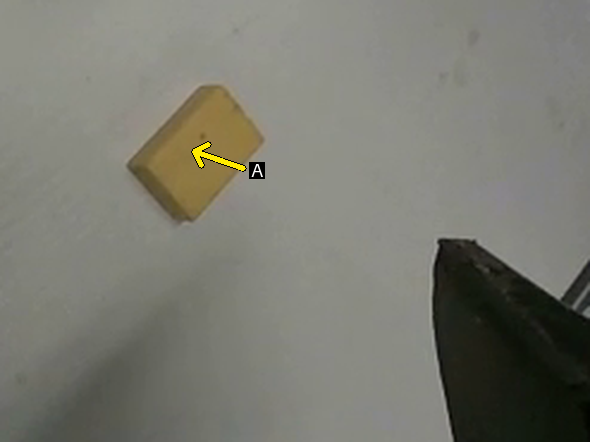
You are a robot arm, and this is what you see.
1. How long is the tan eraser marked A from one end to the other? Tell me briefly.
That's around 1.4 inches.
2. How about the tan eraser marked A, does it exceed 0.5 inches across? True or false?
true
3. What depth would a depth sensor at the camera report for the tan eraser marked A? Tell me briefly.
It's about 9.9 inches away.
